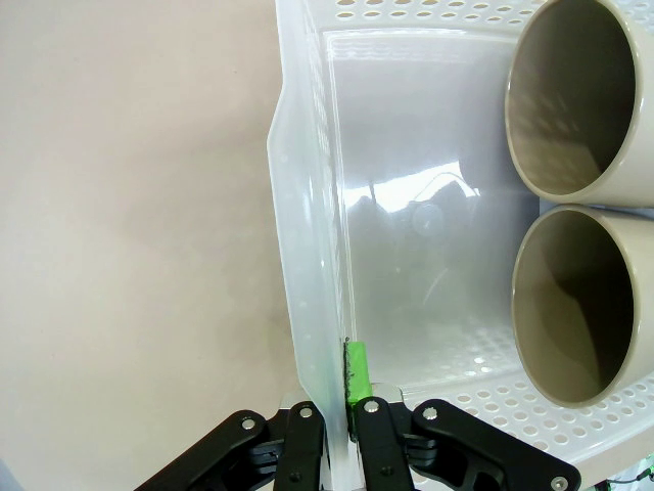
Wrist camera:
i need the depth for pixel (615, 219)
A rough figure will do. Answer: I'd estimate 4 in.
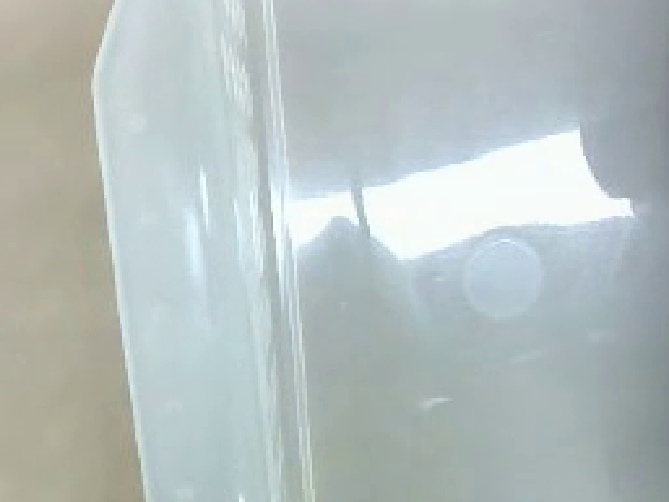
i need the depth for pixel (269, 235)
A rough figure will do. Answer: I'd estimate 7 in.
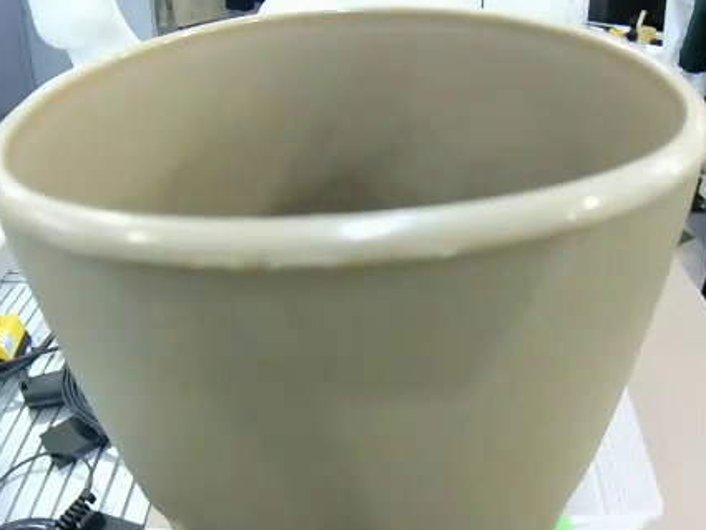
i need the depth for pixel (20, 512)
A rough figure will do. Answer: I'd estimate 23 in.
